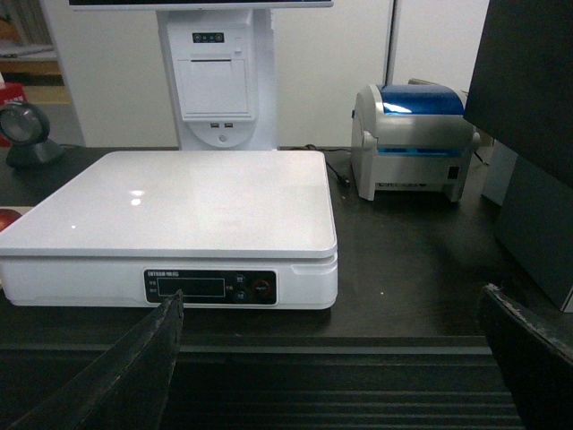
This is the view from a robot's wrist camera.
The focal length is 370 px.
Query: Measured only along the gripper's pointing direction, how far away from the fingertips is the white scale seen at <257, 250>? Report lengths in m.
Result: 0.217 m
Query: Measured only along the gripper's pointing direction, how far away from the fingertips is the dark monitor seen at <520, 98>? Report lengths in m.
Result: 0.317 m
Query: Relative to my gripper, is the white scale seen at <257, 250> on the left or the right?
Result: Left
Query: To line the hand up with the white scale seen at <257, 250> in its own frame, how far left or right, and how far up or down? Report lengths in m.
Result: Left 0.048 m, down 0.130 m
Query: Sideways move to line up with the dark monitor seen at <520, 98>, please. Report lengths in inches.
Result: Right 8.6 in
